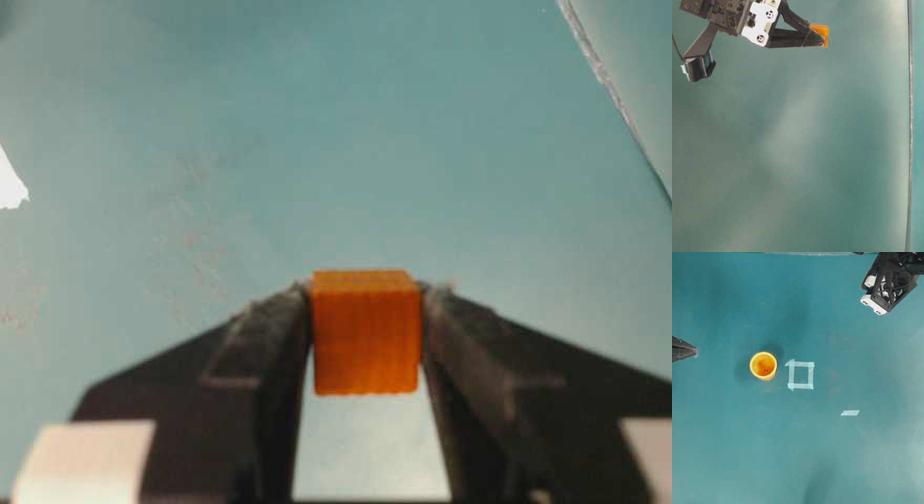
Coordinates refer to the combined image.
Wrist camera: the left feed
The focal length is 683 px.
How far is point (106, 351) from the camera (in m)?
0.354
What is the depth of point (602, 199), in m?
0.369
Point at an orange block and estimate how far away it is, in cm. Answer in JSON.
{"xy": [365, 331], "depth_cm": 14.0}
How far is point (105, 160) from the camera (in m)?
0.339
